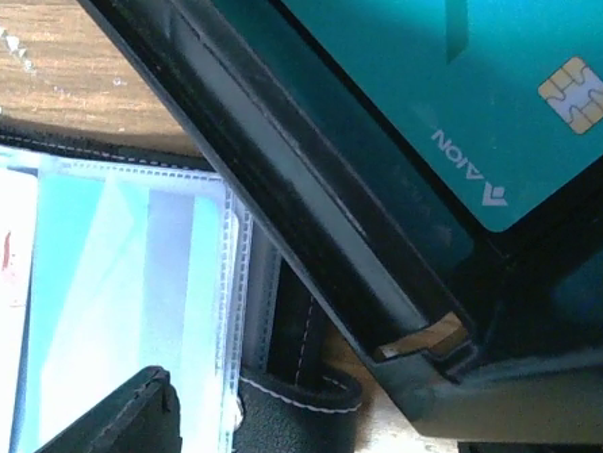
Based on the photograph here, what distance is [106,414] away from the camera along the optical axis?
0.075m

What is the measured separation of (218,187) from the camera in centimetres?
10.9

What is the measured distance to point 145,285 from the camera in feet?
0.386

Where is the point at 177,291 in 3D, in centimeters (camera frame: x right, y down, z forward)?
(-2.6, 1.4, 11.4)

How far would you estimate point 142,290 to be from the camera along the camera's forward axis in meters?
0.118

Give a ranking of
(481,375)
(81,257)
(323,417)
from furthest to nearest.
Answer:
(81,257)
(323,417)
(481,375)

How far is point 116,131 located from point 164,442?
7.8 centimetres

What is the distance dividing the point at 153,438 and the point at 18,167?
8.3 cm

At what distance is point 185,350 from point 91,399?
3.1 centimetres

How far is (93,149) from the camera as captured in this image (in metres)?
0.136

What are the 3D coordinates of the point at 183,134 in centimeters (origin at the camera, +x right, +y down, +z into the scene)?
(-2.9, -2.2, 12.9)

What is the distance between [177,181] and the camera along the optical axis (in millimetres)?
113

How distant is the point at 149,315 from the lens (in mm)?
118

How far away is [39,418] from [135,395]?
6.9 centimetres

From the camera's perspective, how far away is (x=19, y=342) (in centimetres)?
13.9

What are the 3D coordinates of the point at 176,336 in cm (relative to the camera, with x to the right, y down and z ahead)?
(-2.7, 2.4, 11.5)

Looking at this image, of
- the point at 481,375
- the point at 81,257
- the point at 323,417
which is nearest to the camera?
the point at 481,375

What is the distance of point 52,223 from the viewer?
130mm

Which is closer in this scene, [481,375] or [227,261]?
[481,375]

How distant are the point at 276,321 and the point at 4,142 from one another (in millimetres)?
89

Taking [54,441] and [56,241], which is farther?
[56,241]

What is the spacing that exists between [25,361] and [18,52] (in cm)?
8.3
